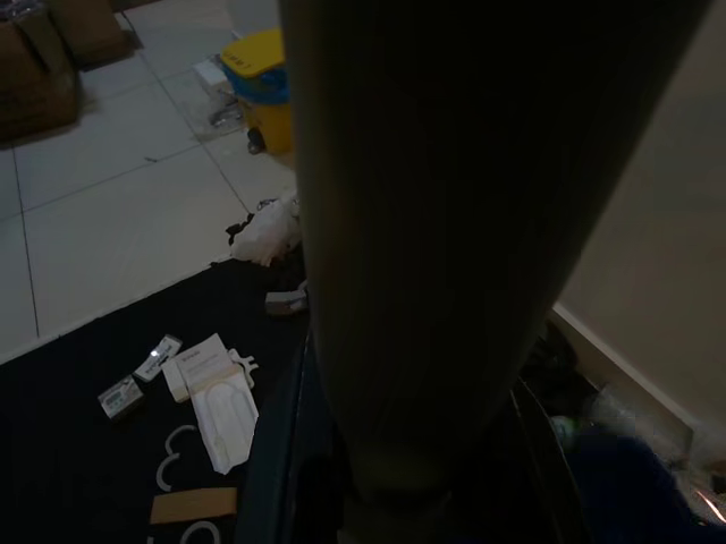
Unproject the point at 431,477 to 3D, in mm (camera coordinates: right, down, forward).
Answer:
(9, 31, 68)

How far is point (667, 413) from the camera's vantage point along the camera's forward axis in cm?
39.6

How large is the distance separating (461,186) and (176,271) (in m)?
0.61

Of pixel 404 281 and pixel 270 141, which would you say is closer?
pixel 404 281

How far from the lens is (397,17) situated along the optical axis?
36 millimetres

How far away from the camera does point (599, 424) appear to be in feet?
1.39

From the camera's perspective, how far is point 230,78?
27.55 inches

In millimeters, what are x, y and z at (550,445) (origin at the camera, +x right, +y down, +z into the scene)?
(27, 26, 68)

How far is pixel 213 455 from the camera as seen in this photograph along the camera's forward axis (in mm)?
430

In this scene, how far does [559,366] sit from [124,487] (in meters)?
0.44

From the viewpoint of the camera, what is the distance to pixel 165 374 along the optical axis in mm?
486

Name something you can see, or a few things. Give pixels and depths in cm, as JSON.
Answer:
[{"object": "pole", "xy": [442, 227], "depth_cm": 4.5}]

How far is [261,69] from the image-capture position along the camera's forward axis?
0.67 metres

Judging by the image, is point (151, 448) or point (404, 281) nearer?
point (404, 281)

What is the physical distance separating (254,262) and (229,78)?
332 mm

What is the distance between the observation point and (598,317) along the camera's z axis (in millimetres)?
430

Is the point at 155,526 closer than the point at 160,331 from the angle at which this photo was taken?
Yes

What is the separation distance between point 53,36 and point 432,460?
1066mm
